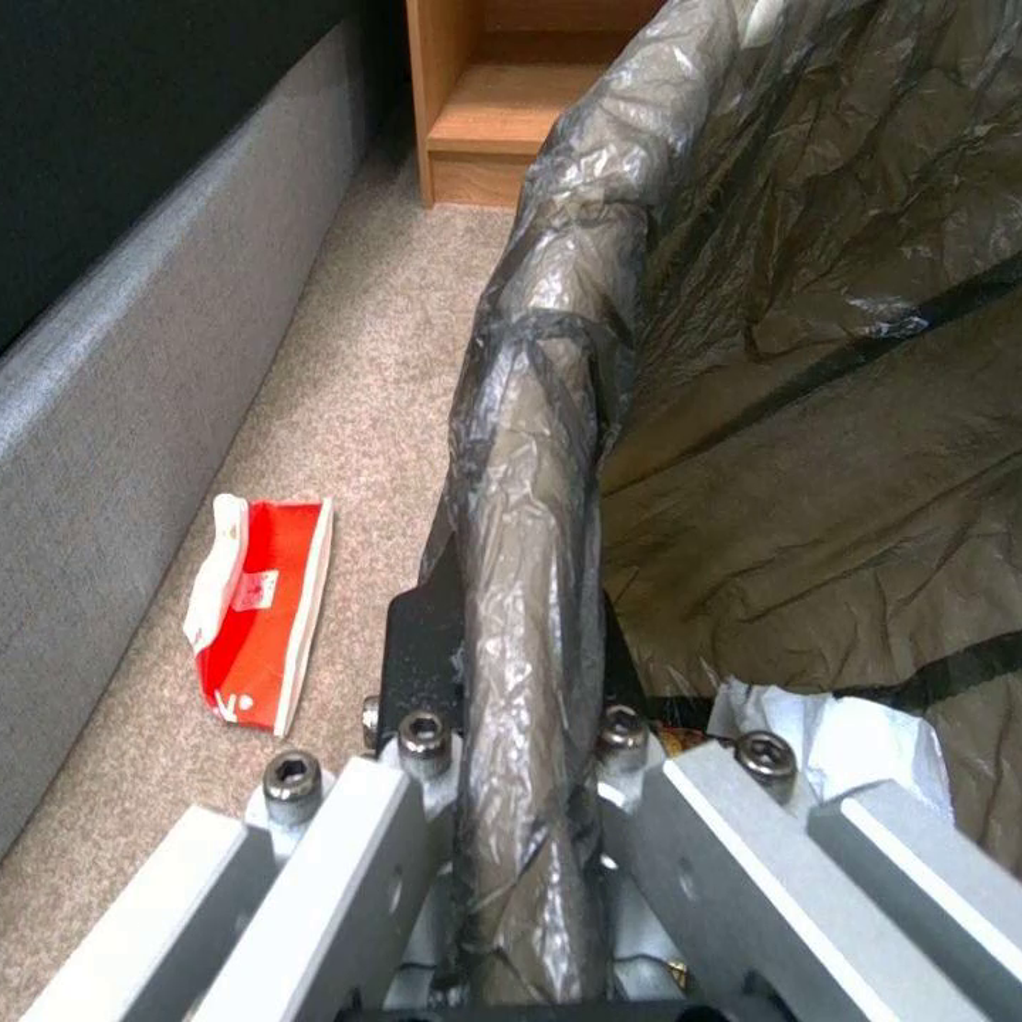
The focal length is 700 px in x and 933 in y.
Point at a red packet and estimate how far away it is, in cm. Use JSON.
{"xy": [261, 577], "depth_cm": 56.1}
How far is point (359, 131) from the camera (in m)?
0.856
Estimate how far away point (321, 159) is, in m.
0.769
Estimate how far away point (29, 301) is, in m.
0.468
